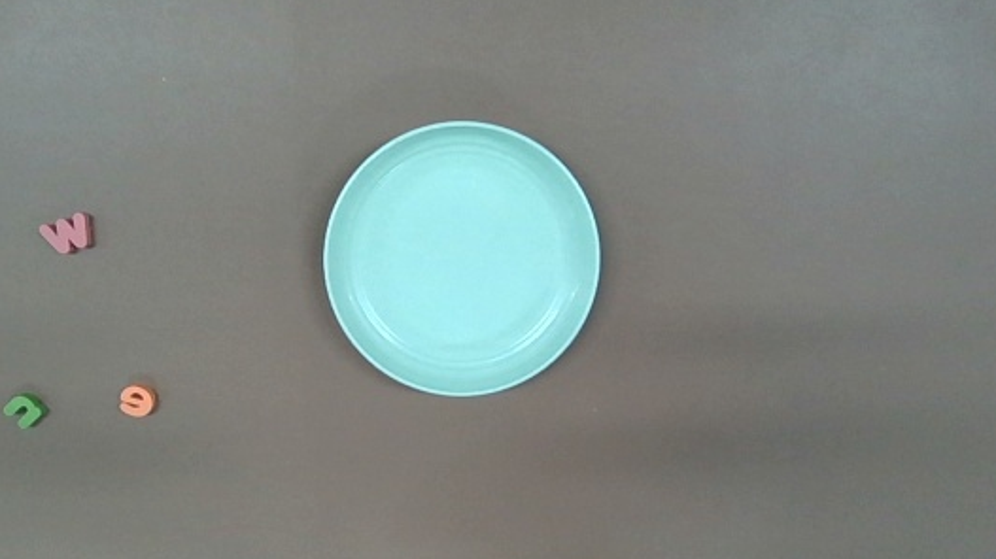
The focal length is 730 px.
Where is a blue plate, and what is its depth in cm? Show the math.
Pixel: (460, 246)
Opposite edges: (365, 161), (559, 355)
Size in the image = sqrt((559 - 365)^2 + (355 - 161)^2) = 274 px
True size: about 19.7 cm
Depth = focal length * true size / size in the image = 730 * 19.7 / 274 = 52.5 cm
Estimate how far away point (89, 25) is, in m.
0.498
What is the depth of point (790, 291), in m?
0.557
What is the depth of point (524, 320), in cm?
55.8
